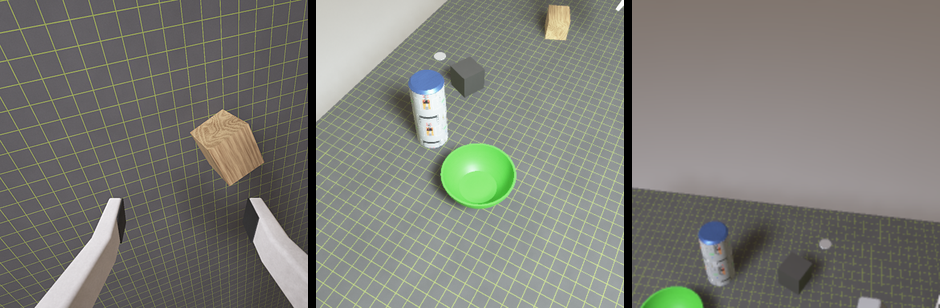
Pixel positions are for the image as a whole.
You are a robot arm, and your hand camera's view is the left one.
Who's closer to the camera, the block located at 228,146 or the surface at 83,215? The block located at 228,146.
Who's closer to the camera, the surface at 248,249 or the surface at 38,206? The surface at 38,206.
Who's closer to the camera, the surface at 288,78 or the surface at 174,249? The surface at 288,78.
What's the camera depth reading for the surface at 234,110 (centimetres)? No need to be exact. Approximately 24 cm.
